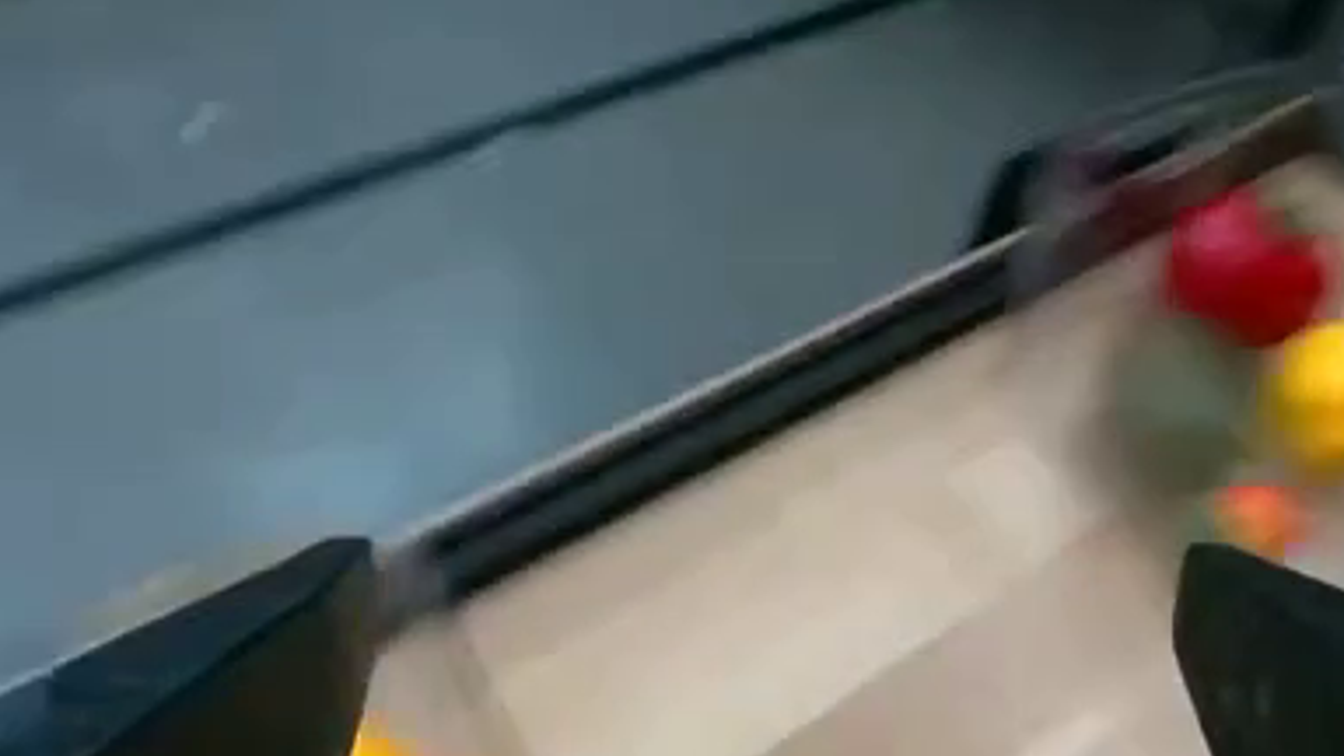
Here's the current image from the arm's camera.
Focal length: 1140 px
**Question:** How wide must the gripper open to fit around the red tomato @ (x=1247, y=267)? Tell me briefly.
**Answer:** The estimated width of the red tomato @ (x=1247, y=267) is 2.6 inches.

